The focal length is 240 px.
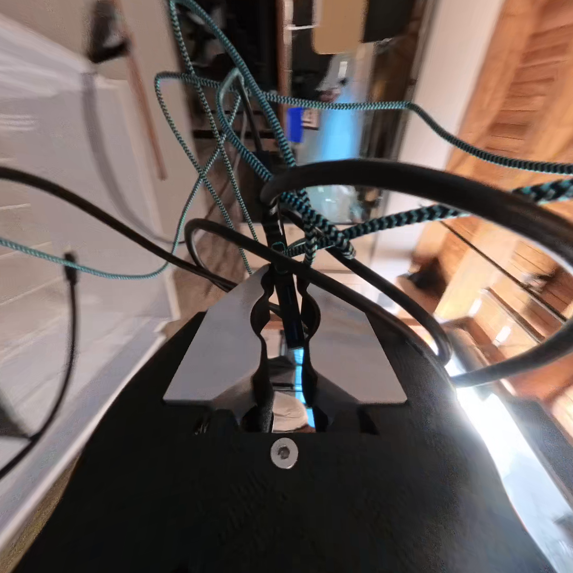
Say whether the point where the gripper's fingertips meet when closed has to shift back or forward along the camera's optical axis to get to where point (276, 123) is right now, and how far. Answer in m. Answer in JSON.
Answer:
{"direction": "back", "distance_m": 0.028}

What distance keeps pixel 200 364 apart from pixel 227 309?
0.090 feet

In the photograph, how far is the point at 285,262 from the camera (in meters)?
0.101

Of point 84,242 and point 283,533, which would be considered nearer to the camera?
point 283,533

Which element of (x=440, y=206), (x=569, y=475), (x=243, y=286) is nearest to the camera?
(x=440, y=206)

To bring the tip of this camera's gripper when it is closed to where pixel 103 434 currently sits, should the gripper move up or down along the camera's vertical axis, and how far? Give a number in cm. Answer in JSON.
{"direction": "down", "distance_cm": 4.9}

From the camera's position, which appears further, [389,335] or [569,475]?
[569,475]

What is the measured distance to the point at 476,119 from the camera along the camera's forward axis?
3055 millimetres

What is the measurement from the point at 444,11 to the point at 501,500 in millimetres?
4276

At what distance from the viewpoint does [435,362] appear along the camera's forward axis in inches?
3.07

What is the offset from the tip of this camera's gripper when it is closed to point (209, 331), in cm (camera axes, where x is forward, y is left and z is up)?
(-6.7, 2.8, -3.0)

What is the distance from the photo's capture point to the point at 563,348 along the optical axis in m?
0.065

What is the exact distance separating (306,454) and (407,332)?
0.054m

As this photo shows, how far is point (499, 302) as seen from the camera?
283.1 centimetres

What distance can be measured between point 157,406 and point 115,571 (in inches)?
1.17

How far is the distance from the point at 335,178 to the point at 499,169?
4.146m

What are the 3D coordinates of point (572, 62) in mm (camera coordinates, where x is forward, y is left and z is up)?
(1872, -2228, 1742)

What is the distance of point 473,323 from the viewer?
330.4 cm

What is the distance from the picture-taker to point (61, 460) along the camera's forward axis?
0.138 meters

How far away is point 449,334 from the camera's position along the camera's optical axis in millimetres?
2596

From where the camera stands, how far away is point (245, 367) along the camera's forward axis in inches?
2.87

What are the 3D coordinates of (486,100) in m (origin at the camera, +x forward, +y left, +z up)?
(2.939, -2.442, 2.278)

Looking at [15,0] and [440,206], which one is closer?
[440,206]

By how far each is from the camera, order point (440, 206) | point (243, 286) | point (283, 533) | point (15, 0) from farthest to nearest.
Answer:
point (15, 0) > point (243, 286) > point (440, 206) > point (283, 533)

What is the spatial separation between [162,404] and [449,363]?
120.14 inches

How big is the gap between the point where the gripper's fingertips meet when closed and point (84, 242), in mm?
254

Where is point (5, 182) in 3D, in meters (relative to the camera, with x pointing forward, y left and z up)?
(0.193, 0.226, 0.083)
